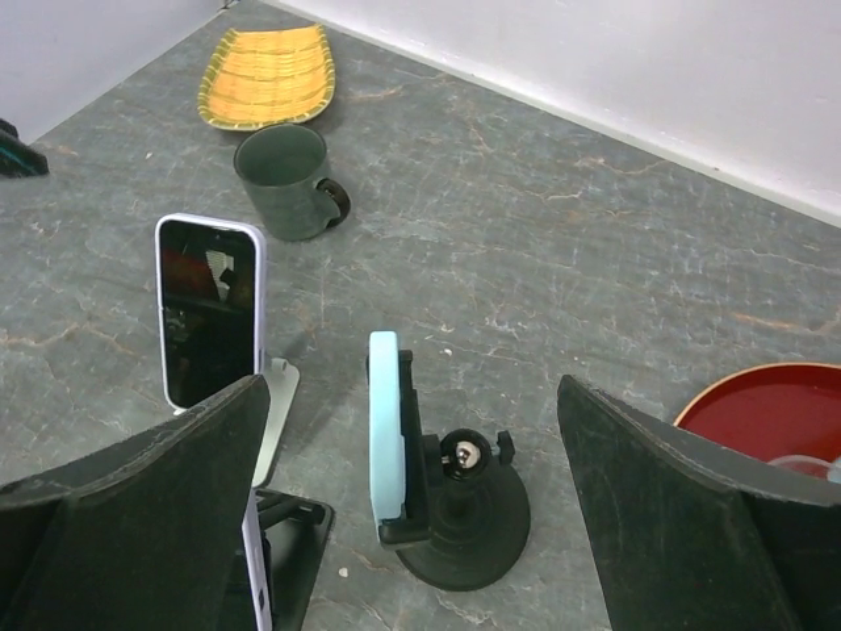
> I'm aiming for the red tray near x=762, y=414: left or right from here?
The answer is right.
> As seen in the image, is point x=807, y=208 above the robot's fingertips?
Yes.
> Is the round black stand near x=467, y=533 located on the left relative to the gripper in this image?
No.
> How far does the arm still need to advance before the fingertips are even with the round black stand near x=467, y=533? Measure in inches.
1.7 in.
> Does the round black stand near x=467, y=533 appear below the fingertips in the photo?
Yes.
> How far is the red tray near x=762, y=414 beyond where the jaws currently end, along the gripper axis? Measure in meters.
It's 0.135 m.
